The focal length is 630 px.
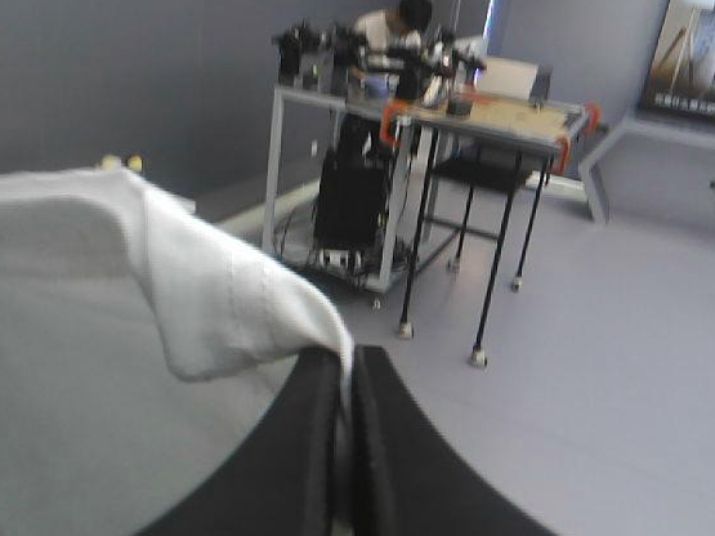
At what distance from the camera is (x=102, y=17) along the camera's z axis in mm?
2274

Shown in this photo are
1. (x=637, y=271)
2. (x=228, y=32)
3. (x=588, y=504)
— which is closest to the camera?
(x=588, y=504)

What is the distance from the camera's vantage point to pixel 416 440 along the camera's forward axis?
0.286 ft

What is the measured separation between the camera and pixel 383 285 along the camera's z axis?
125.67 inches

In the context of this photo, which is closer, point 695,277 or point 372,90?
point 372,90

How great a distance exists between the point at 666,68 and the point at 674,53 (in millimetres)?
101

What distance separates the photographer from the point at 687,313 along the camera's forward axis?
358.0 cm

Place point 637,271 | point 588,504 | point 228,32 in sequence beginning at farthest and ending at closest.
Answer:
point 637,271 > point 228,32 > point 588,504

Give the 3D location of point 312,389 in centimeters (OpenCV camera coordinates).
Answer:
(-0.7, 1.9, 10.0)

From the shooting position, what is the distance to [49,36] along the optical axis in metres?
2.107

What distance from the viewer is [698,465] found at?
95.40 inches

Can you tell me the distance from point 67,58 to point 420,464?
2481 mm

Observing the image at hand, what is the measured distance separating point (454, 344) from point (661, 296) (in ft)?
4.932

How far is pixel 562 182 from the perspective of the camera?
16.477 feet

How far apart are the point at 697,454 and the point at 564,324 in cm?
91.4

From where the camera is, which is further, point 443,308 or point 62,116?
point 443,308

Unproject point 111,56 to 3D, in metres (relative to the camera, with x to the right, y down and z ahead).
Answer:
(-0.940, -0.809, 2.366)

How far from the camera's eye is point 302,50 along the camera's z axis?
2853 millimetres

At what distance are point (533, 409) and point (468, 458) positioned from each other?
44.7cm

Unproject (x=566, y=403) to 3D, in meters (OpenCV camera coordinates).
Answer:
(0.839, 0.544, 2.659)

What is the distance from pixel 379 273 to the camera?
3.223 metres

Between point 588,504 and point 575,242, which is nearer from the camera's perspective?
point 588,504

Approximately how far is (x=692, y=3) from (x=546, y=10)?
33.93 inches
